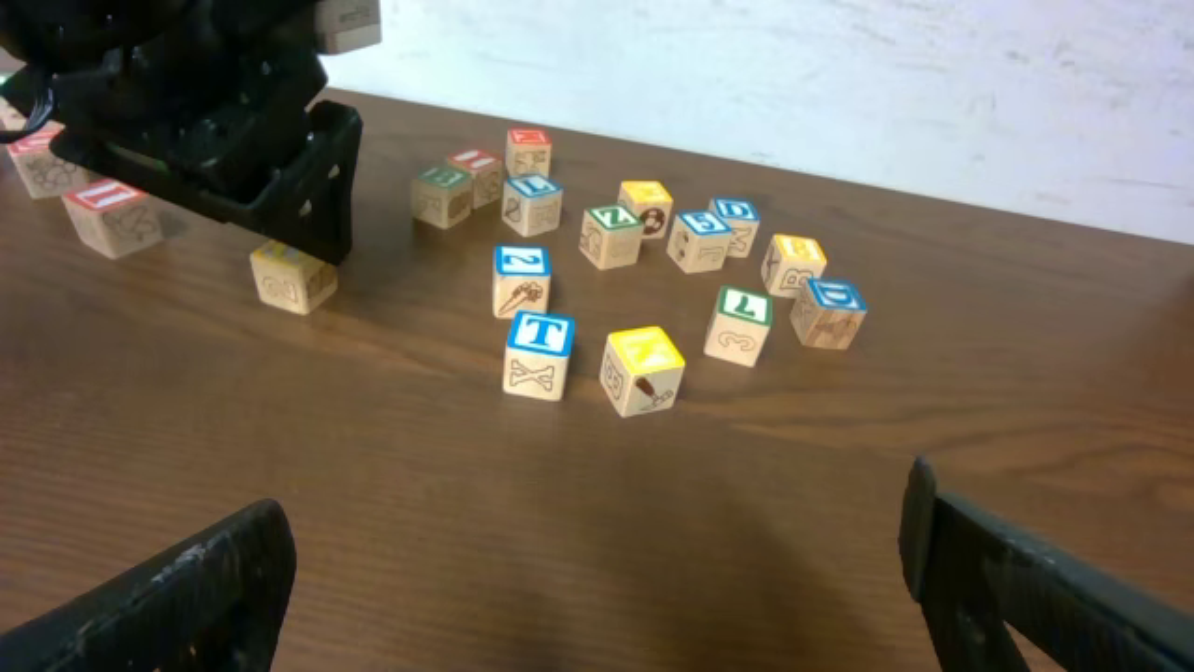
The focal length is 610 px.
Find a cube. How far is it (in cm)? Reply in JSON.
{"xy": [644, 361], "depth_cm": 28.4}
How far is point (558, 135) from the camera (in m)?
0.558
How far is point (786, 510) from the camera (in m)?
0.267
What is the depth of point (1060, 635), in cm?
6.5
